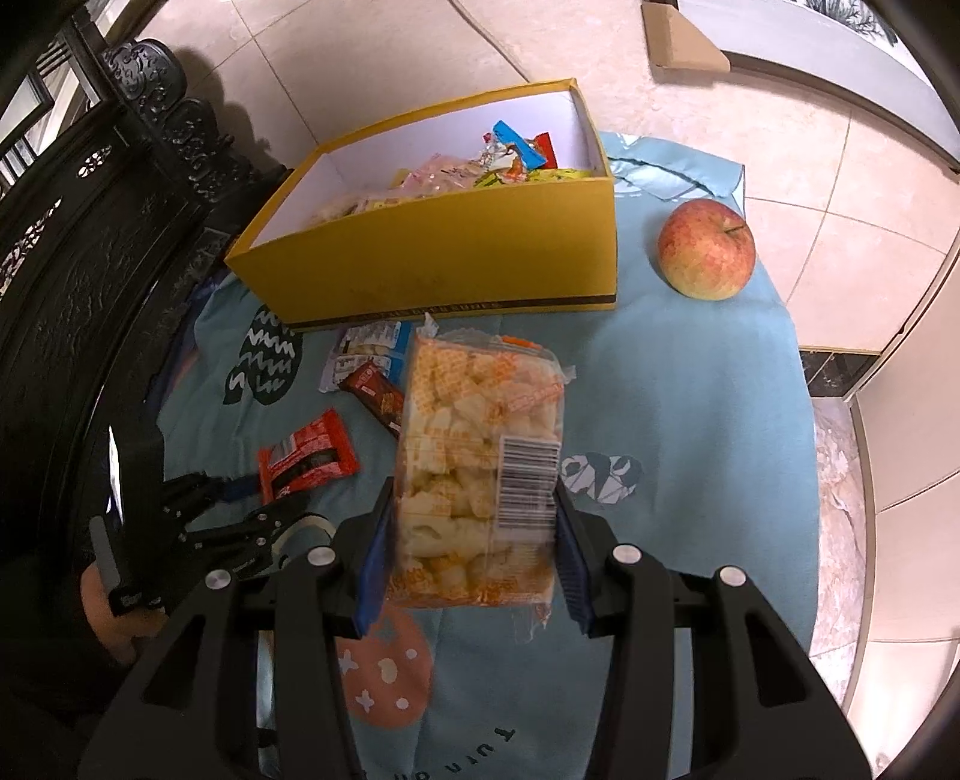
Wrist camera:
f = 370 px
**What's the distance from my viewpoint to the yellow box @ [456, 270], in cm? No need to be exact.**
25 cm.

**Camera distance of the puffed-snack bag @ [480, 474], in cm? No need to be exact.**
I'd estimate 10 cm.

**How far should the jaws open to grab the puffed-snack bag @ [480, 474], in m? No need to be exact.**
I'd put it at 0.04 m.

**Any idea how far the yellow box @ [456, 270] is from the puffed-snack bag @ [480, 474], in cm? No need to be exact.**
That's roughly 19 cm.

